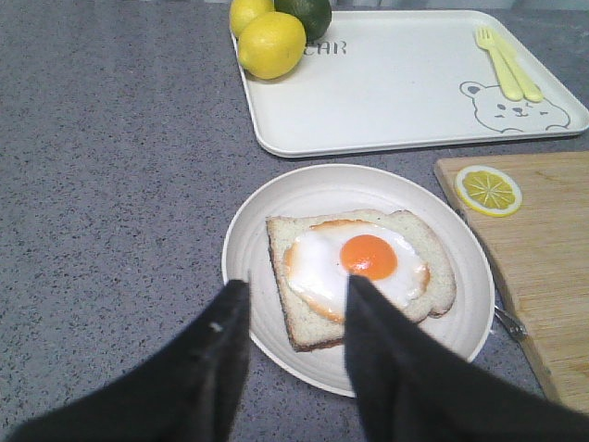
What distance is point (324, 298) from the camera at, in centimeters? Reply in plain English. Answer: The range from the camera to point (324, 298) is 31.4 cm.
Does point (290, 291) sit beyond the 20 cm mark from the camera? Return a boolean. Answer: True
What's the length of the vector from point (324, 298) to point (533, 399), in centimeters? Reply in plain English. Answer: Point (533, 399) lies at a distance from point (324, 298) of about 24.8 cm.
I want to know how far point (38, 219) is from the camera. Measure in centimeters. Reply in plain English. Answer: Point (38, 219) lies at roughly 36.0 cm from the camera.
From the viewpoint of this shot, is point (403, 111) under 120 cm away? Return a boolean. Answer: True
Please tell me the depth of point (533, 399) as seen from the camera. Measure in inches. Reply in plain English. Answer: In this image, the depth of point (533, 399) is roughly 2.7 in.
